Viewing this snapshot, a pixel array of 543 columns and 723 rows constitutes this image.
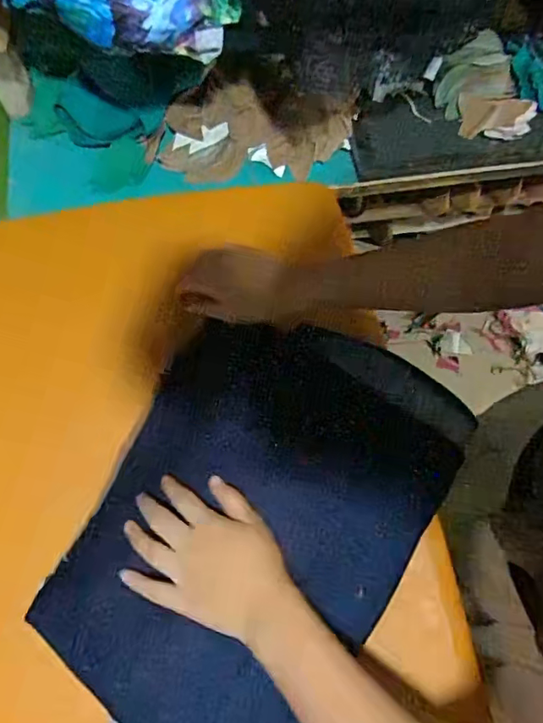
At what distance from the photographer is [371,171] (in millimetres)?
747

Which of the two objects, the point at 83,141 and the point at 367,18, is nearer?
the point at 367,18

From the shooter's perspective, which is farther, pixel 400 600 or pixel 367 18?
pixel 367 18

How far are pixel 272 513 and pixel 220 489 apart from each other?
0.198 feet

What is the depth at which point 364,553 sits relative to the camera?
1.552 feet

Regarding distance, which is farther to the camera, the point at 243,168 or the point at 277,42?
the point at 243,168

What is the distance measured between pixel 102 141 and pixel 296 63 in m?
0.30

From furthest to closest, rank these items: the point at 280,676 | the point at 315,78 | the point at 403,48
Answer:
the point at 315,78 → the point at 403,48 → the point at 280,676

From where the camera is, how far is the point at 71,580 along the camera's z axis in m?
0.45

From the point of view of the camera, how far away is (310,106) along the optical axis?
750 mm

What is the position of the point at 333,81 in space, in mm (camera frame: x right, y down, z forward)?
(90, -408, 700)

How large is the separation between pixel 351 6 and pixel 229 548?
1.834ft

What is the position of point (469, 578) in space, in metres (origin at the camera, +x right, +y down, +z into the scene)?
(0.180, 0.192, 0.499)

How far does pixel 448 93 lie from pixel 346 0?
297 mm

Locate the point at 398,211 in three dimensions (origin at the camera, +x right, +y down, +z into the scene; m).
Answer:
(0.247, -0.299, 0.975)

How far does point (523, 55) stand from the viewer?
2.490 ft

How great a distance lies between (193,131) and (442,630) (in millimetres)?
674

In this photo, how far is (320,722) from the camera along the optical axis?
344 mm

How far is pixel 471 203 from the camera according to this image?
97.8cm

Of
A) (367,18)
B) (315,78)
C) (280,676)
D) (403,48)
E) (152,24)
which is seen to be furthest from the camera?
(315,78)

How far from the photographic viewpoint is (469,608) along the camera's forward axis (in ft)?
1.63

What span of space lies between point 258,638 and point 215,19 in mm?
555

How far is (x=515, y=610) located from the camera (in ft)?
1.49
